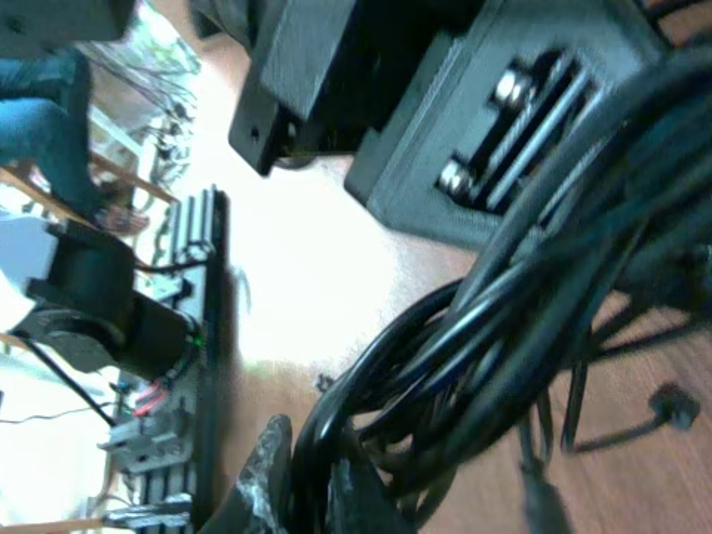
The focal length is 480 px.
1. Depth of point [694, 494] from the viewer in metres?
0.247 m.
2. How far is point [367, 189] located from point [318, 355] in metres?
0.282 m.
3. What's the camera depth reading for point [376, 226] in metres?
0.420 m.
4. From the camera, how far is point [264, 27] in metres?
0.092 m.
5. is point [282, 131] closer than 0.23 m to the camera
Yes.
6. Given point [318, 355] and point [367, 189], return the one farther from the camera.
Point [318, 355].
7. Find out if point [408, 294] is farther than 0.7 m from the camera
No.
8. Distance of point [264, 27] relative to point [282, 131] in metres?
0.020 m.
